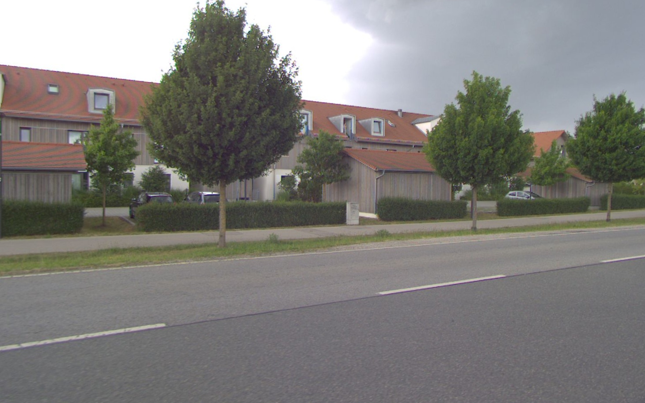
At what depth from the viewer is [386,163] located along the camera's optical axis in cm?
2598

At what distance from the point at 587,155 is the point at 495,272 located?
22.6 metres

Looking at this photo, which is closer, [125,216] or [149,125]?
[149,125]

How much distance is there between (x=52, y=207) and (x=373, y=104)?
132ft

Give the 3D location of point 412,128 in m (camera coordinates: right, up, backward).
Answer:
(10.00, 7.85, -49.32)

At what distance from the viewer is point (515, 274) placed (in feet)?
25.2

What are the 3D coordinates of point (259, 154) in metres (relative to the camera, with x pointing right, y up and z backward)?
(-1.89, 1.35, -12.93)

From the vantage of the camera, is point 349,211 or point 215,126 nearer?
point 215,126

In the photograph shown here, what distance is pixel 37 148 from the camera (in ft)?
58.4

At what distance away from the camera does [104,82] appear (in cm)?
3389

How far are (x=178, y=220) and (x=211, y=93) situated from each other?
876 cm

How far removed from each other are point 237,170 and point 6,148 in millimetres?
11587

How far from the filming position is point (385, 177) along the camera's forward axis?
26.1 m

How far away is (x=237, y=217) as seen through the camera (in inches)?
788

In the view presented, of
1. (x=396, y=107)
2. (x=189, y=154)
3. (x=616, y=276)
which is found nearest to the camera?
(x=616, y=276)

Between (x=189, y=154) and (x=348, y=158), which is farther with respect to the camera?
(x=348, y=158)

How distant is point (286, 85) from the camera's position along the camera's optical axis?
492 inches

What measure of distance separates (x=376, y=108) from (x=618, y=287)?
4542 centimetres

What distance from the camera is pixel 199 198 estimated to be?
19.2m

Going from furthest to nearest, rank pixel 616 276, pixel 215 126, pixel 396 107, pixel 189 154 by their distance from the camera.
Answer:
1. pixel 396 107
2. pixel 189 154
3. pixel 215 126
4. pixel 616 276

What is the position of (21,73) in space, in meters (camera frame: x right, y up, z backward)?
(-22.52, 9.20, -30.76)

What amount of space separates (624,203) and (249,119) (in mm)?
40478

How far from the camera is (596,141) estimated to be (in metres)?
25.6
